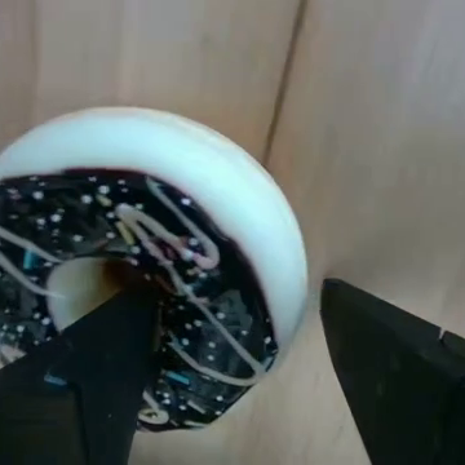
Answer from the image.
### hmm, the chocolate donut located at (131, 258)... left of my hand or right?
left

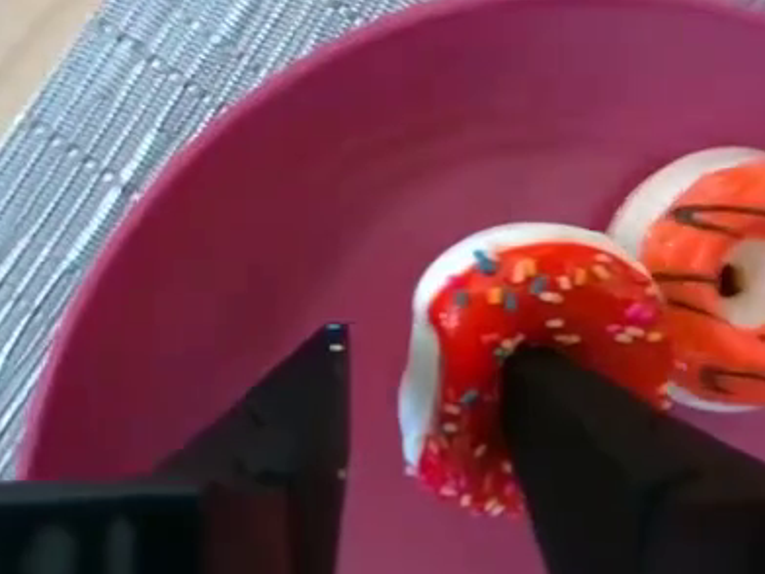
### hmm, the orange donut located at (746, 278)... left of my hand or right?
right

